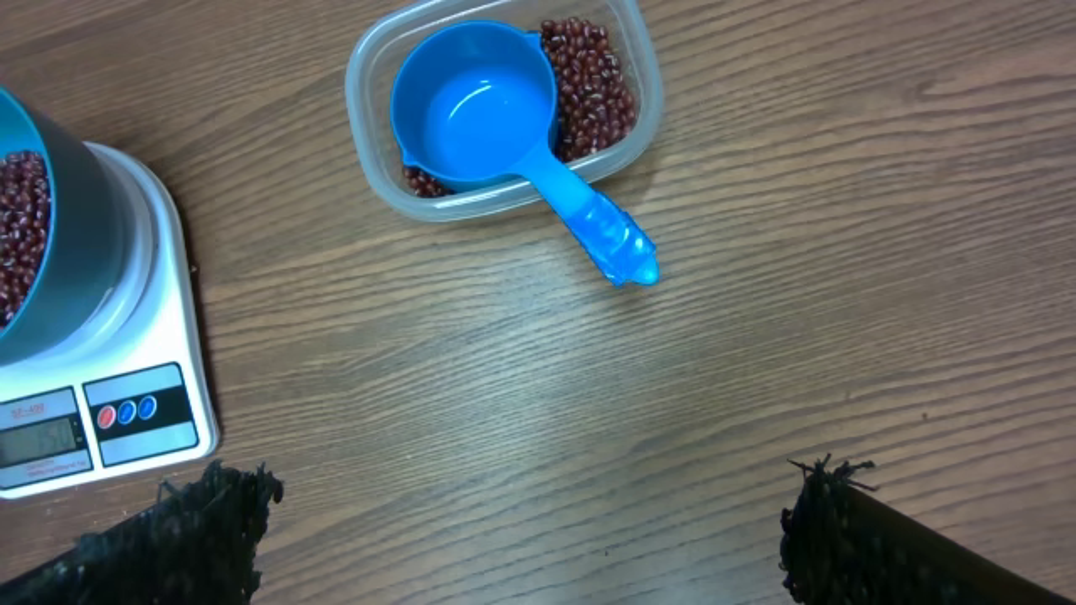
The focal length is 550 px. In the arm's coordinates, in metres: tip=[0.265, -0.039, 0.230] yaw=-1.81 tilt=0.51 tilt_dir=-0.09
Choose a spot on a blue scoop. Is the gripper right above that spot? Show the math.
Blue scoop: pixel (471, 110)
Spot straight below the gripper: (567, 388)
Gap right in the image ~ -0.055 m
Gap up in the image ~ 0.164 m
Image right, in the arm's axes = (cos(yaw), sin(yaw)) = (cos(-1.81), sin(-1.81)) = (-0.237, -0.972)
Image up, in the arm's axes = (-sin(yaw), cos(yaw)) = (0.972, -0.237)
Move = gap right * image right + gap up * image up = -0.055 * (-0.237, -0.972) + 0.164 * (0.972, -0.237) = (0.172, 0.015) m
Goal = tip + move = (0.265, -0.039) + (0.172, 0.015) = (0.437, -0.024) m
Distance to move = sqrt(0.172**2 + 0.015**2) = 0.173 m
Lined up (within 0.02 m)? 0.173 >= 0.02, so no
